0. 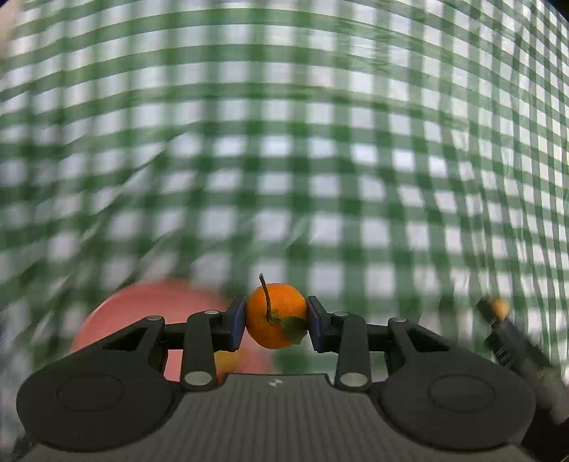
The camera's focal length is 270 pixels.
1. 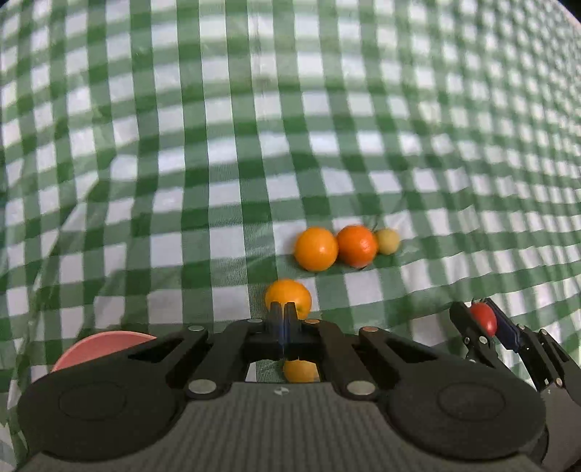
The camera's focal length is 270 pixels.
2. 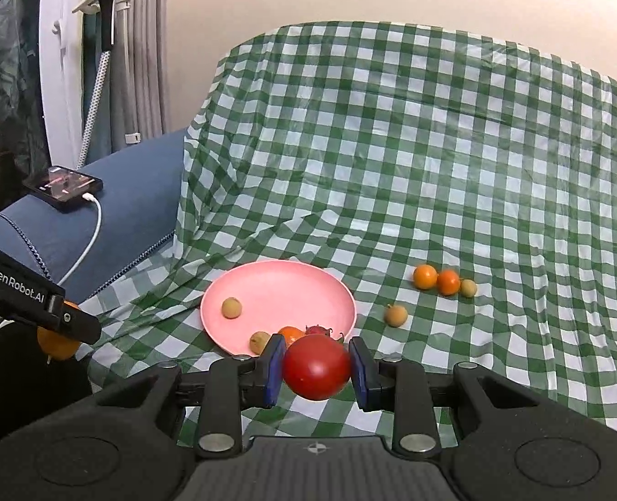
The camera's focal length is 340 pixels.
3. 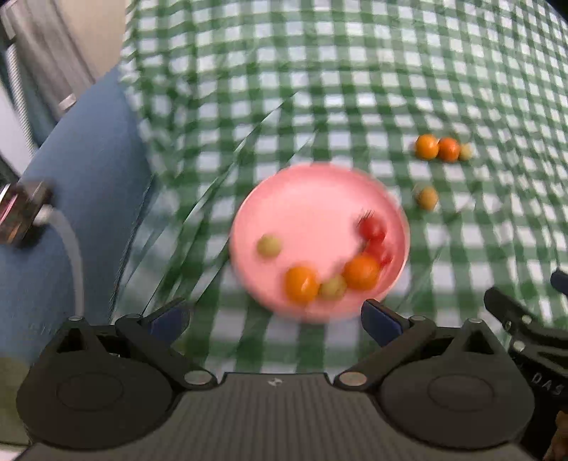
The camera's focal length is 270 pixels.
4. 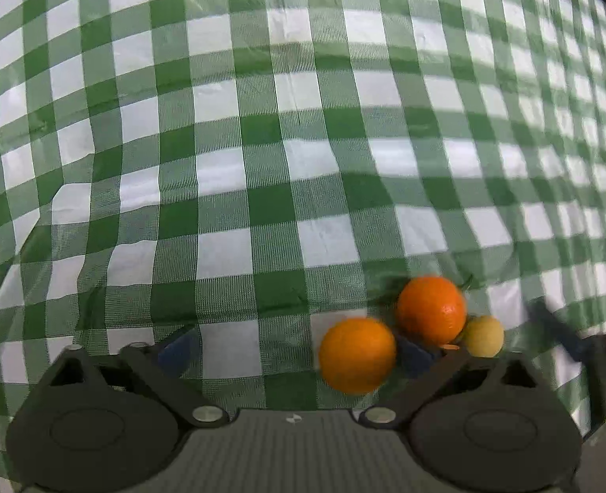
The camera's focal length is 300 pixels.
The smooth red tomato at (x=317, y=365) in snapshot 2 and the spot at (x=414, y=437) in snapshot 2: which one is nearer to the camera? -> The spot at (x=414, y=437) in snapshot 2.
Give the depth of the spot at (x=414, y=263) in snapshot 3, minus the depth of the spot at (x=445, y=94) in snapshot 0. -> -48 mm.
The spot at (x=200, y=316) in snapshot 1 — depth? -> 221 mm.
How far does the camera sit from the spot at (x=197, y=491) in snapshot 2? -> 42 mm.
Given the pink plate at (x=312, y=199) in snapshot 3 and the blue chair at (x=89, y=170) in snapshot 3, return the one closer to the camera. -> The blue chair.
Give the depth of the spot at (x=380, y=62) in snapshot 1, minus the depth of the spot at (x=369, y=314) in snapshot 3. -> 175 mm.
